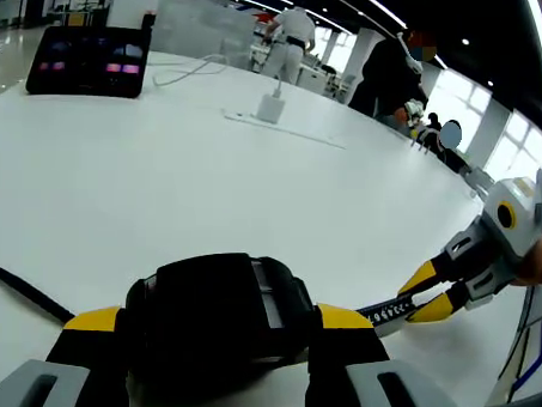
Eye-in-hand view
Q1. Which sits closer to the camera, the black tape measure case located at [218, 315] or the white power strip located at [271, 111], in this frame?
A1. The black tape measure case

Q2. Find the depth of the spot at pixel [427, 207]. Write numbers in words.
A2. Fifty-four centimetres

Q3. I wonder if the spot at pixel [365, 230] is further away from the camera than the spot at pixel [122, 4]. (Y/N)
A3. N

Q4. What's the depth to the spot at pixel [128, 163]? Write numbers in words.
A4. Twenty-five centimetres

